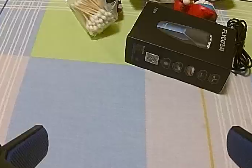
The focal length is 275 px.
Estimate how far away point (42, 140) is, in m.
0.13
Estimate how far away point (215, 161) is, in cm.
26.9
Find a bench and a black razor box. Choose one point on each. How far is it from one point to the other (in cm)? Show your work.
Bench: pixel (79, 93), depth ≈ 30.6 cm
Black razor box: pixel (180, 49), depth ≈ 30.7 cm
Gap across the image ≈ 12.5 cm
Depth gap = 30.7 − 30.6 = 0.1 cm
Total distance = √(gap across the image² + depth gap²) = √(12.5² + 0.1²) = 12.5 cm
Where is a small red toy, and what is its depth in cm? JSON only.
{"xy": [196, 9], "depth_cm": 37.3}
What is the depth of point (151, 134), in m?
0.28
